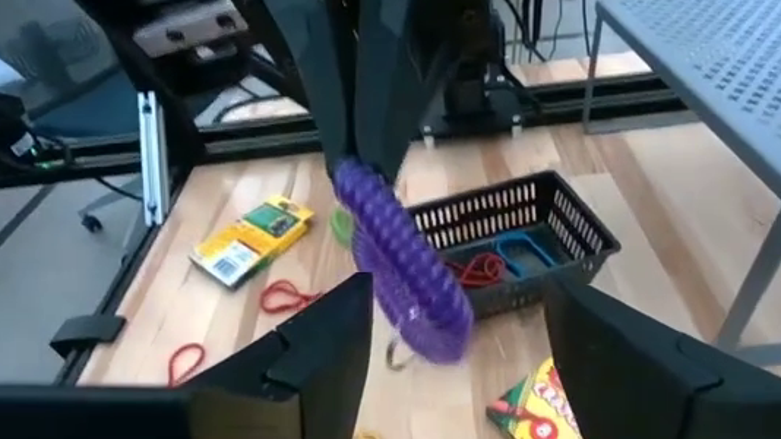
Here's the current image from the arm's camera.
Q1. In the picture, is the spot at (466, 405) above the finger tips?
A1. no

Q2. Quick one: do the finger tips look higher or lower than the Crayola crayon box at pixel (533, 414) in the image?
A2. higher

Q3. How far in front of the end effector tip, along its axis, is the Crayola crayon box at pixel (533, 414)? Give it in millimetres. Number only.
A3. 149

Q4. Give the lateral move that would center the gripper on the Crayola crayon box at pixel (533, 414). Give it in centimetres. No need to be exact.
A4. right: 7

